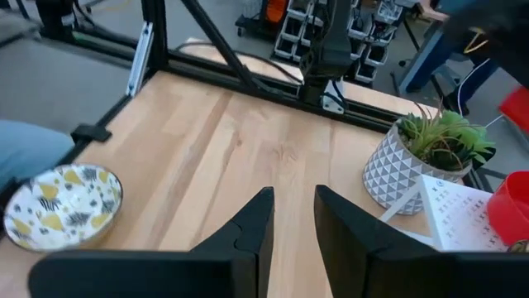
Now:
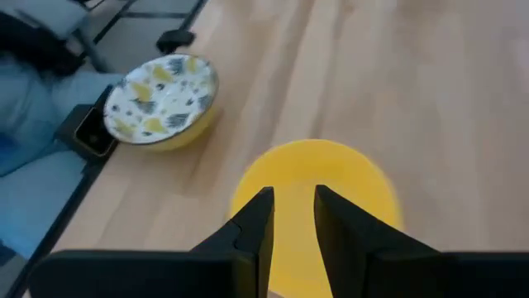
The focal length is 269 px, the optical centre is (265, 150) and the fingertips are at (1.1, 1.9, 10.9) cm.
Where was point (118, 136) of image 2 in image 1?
[17, 240]
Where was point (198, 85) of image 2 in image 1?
[105, 191]
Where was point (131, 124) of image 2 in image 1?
[29, 221]
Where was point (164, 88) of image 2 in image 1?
[71, 189]
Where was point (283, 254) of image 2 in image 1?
out of view
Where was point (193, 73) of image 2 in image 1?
[102, 181]
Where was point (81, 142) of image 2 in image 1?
out of view
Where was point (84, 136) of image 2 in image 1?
out of view
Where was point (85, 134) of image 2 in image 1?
out of view
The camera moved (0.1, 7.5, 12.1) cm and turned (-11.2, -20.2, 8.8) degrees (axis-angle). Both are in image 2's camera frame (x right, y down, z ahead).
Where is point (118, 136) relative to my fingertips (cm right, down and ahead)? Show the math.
Same point in image 1: (17, 240)
Lens distortion: small
With the camera's turn undone = (17, 240) rotated by (11.2, 20.2, -8.8) degrees = (169, 194)
Shift in y = 194 - 136 = 58 px
Pixels from centre = 194 - 150 = 44 px
Depth = (focal length · move down - pixels from centre · move ahead) / shift = (269 · 7.5 - 44 · 12.1) / 58 = (2017.5 - 532.4) / 58 = 1485.1 / 58 = 25.6 cm
Right of the camera ≈ -14.1 cm
Down from the camera ≈ -1.3 cm
Offset = (right, down, depth) - fingertips = (-14.1, -1.3, 25.6) - (1.1, 1.9, 10.9) = (-15.2, -3.2, 14.7) cm
Between the fingers? no
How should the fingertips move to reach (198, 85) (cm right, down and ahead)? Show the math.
Same point in image 1: (105, 191)
Lens distortion: small
With the camera's turn undone = (105, 191) rotated by (11.2, 20.2, -8.8) degrees = (219, 150)
Shift in y = 150 - 85 = 65 px
Pixels from centre = 150 - 150 = 0 px
Depth = (focal length · move down - pixels from centre · move ahead) / shift = (269 · 7.5 - 0 · 12.1) / 65 = (2017.5 - 0) / 65 = 2017.5 / 65 = 31.0 cm
Right of the camera = (x - centre x) · depth / focal length = (198 - 265) · 31.0 / 269 = -7.7 cm
Down from the camera = (y - centre y) · depth / focal length = (85 - 150) · 31.0 / 269 = -7.5 cm
Offset = (right, down, depth) - fingertips = (-7.7, -7.5, 31.0) - (1.1, 1.9, 10.9) = (-8.8, -9.4, 20.1) cm
Between the fingers? no
